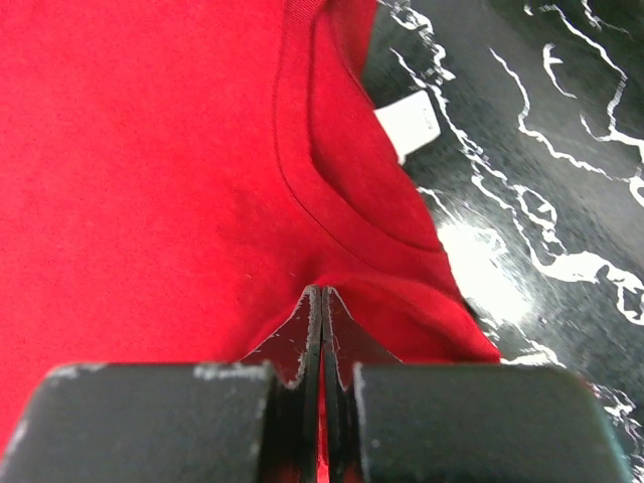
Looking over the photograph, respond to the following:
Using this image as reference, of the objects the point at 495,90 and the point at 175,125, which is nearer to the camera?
the point at 495,90

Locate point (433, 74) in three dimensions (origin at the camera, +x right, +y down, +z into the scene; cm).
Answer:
(5.5, -8.7, 20.0)

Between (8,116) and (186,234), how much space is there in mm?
143

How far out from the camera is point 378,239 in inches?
8.32

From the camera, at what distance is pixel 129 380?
33 millimetres

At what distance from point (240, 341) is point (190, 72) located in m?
0.16

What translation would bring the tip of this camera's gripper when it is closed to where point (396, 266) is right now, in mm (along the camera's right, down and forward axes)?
(40, -8, 61)

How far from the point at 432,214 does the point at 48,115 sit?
244 mm

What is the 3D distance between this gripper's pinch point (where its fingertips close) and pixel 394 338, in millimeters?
86

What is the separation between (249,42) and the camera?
8.44 inches

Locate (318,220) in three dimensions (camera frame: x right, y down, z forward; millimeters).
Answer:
(-4, -14, 220)

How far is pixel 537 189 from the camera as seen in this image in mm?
199

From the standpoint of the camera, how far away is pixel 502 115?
197 mm

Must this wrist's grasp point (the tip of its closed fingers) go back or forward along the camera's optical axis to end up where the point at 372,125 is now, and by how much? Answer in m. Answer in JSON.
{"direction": "forward", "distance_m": 0.045}

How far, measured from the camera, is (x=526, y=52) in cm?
19.0

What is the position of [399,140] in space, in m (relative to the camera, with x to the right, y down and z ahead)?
(0.036, -0.052, 0.194)

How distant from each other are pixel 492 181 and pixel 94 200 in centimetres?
23.9

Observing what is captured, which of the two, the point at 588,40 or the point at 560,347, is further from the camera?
the point at 560,347

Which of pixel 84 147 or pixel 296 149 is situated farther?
pixel 84 147

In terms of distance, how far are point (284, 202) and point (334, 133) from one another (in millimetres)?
48

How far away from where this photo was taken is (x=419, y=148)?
0.681 feet

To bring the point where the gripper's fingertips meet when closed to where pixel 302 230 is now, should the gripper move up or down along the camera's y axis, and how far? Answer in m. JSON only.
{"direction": "up", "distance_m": 0.028}

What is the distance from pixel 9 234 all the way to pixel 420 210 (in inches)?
10.74

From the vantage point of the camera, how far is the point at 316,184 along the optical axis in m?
0.22

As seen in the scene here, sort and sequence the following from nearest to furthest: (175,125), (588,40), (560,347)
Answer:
(588,40), (560,347), (175,125)

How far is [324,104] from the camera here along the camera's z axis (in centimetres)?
20.6

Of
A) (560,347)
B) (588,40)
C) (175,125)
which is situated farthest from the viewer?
(175,125)
